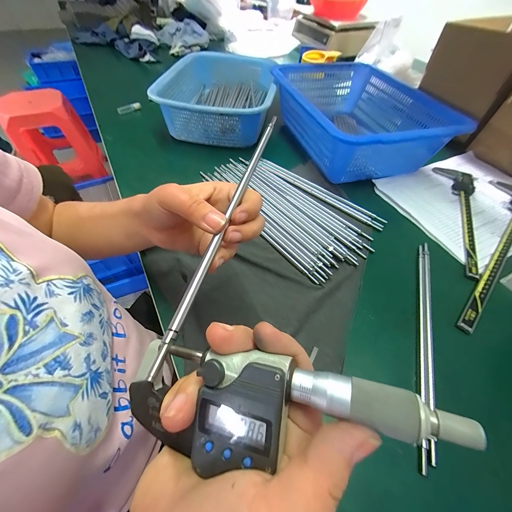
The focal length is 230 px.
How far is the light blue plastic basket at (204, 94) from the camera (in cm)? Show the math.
Edges: (146, 93), (275, 93)
Actual size ~ 30.8 cm
Size in pixels = 275 - 146 = 129 px
Distance = focal length * actual size / size in pixels = 230 * 30.8 / 129 = 54.9 cm
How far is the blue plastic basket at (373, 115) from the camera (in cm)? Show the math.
Edges: (289, 130), (475, 121)
Actual size ~ 40.4 cm
Size in pixels = sqrt((475 - 289)**2 + (130 - 121)**2) = 186 px
Distance = focal length * actual size / size in pixels = 230 * 40.4 / 186 = 50.0 cm
